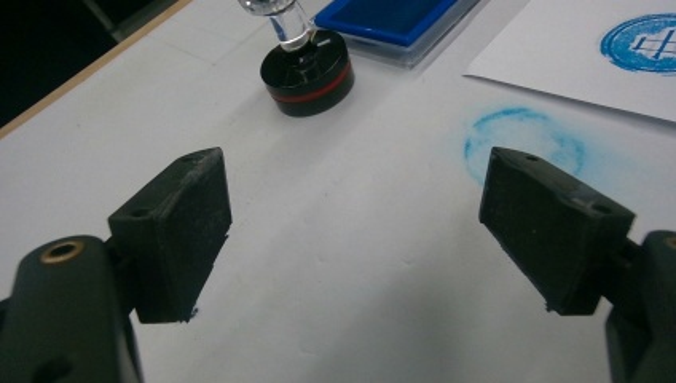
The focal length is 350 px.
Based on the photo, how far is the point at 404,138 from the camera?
0.171m

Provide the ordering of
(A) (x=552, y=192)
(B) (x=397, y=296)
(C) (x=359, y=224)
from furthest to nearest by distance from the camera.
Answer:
1. (C) (x=359, y=224)
2. (B) (x=397, y=296)
3. (A) (x=552, y=192)

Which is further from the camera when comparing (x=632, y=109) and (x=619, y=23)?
(x=619, y=23)

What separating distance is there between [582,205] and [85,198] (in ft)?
0.875

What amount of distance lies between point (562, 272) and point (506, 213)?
22mm

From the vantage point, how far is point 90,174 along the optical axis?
24.1cm

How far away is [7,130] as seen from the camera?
338 mm

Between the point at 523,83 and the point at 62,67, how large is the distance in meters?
1.761

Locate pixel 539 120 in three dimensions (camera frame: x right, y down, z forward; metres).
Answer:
(0.089, -0.032, 0.153)

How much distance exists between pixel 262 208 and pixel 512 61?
5.87 inches

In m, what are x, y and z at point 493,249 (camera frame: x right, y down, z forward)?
(0.057, 0.021, 0.126)

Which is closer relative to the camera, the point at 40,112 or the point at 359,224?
the point at 359,224

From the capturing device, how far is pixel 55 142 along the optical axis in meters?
0.288

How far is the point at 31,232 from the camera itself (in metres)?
0.222

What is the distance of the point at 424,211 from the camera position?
144 mm

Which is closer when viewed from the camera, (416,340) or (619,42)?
(416,340)

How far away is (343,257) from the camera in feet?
0.469

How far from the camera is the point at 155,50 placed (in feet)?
1.113

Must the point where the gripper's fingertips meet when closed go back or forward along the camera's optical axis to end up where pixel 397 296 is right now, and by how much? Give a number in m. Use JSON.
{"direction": "forward", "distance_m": 0.020}

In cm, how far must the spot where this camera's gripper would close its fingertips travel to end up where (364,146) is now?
7.1

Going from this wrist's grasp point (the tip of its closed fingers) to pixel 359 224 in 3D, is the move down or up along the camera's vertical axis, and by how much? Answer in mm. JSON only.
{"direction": "down", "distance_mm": 19}

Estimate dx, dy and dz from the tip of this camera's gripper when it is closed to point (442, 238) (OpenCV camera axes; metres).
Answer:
(0.036, 0.023, 0.027)

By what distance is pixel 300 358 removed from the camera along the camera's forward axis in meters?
0.125

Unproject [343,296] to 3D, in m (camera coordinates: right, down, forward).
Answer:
(0.002, 0.040, 0.133)

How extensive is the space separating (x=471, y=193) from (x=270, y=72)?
5.14 inches

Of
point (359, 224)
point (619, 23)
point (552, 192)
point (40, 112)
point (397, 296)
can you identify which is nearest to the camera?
point (552, 192)

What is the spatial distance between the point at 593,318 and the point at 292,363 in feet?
0.326
